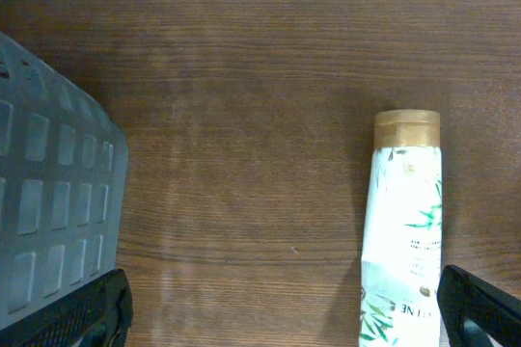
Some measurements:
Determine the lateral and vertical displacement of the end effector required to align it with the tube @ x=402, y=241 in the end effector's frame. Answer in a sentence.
Aligning the claw with the tube @ x=402, y=241 in the tool frame takes 8.9 cm to the right and 7.9 cm down.
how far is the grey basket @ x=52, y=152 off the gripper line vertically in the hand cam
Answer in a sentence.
In the gripper's frame, the grey basket @ x=52, y=152 sits relative to its pointing line, up or down, at 0.8 cm up.
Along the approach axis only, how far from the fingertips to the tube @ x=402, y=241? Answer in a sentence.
In the pointing direction, the distance still to close between the jaws and the tube @ x=402, y=241 is 12.1 cm.
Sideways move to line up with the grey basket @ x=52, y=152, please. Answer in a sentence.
The side offset from the fingertips to the grey basket @ x=52, y=152 works out to 12.7 cm to the left.
